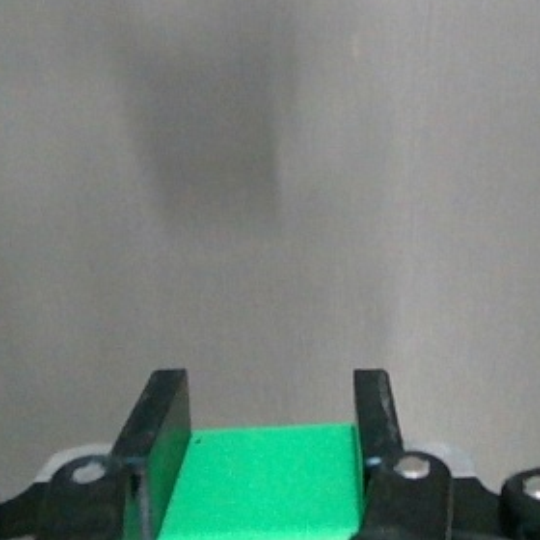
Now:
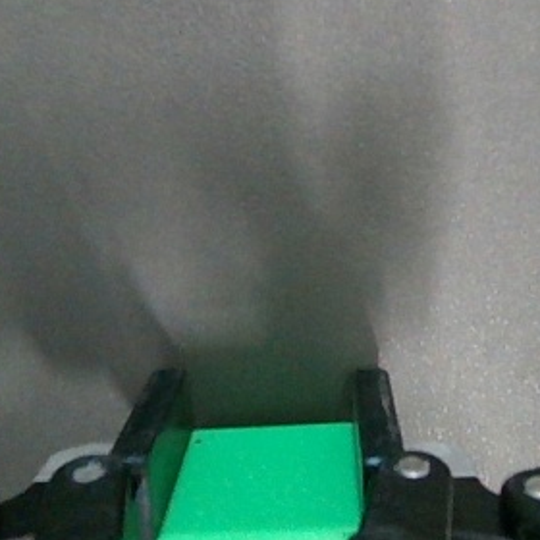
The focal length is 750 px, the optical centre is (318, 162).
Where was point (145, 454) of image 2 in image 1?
on the gripper
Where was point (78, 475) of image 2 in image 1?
on the gripper
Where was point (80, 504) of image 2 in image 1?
on the gripper
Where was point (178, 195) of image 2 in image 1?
out of view
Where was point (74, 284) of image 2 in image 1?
out of view
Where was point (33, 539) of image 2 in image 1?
on the gripper
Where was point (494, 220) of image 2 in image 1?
out of view
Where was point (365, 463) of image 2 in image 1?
on the gripper
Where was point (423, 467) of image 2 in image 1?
on the gripper
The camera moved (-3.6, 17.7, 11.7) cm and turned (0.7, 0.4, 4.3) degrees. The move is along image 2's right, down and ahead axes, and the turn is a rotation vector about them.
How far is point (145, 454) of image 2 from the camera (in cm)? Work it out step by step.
Match in image 1: it moves with the camera, so can't triangulate
Depth ~ 12.6 cm
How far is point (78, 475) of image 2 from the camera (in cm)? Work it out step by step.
Match in image 1: it moves with the camera, so can't triangulate
Depth ~ 11.7 cm
